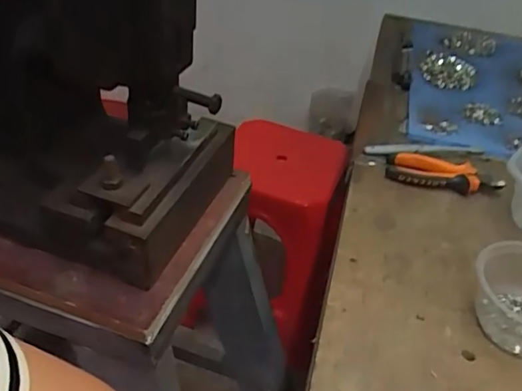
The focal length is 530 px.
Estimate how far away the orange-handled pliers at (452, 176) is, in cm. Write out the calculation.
Opposite edges: (386, 165), (505, 185)
Real size across the view: about 16.1 cm
Apparent size = sqrt((505 - 386)^2 + (185 - 165)^2) = 121 px
Depth = focal length * real size / apparent size = 530 * 16.1 / 121 = 70.5 cm
